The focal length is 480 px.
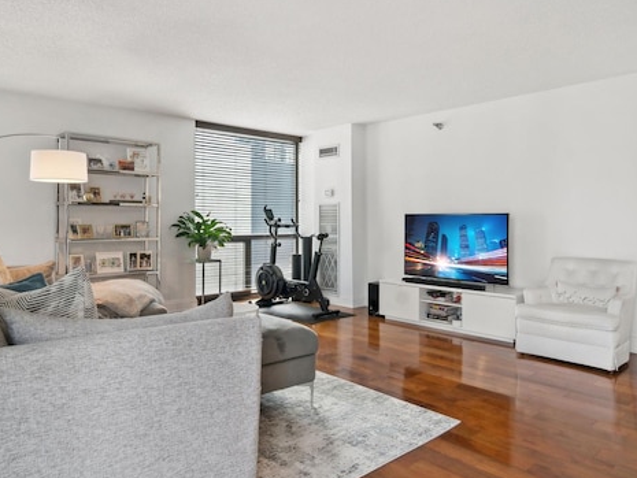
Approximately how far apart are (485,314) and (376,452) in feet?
9.03

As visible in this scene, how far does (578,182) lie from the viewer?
4.61 metres

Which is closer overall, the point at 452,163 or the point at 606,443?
the point at 606,443

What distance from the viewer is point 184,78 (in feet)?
13.9

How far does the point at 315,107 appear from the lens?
17.7 feet

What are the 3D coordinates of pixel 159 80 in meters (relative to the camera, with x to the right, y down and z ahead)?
(-1.44, -1.44, 4.27)

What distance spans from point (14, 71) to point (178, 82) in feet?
4.45

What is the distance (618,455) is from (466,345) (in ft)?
7.08

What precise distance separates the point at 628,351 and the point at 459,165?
2.50 meters

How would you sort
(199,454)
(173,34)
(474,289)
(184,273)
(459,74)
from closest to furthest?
(199,454) < (173,34) < (459,74) < (474,289) < (184,273)

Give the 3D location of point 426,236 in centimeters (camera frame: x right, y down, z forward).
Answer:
(125, -3, 557)

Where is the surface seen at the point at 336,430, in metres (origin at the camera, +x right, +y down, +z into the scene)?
(0.10, 1.08, 2.72)

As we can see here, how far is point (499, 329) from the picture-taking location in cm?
473

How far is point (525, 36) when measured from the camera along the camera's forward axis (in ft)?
10.9

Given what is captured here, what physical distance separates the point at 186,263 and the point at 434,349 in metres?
3.19

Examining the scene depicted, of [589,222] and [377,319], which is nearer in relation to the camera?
[589,222]

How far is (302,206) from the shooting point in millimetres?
7281

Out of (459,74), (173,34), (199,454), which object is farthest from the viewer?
(459,74)

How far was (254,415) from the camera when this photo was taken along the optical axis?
1.86 meters

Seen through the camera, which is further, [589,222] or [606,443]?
[589,222]

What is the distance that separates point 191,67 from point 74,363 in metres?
3.09

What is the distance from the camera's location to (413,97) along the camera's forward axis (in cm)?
502

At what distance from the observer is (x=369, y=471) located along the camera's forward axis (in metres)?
2.29
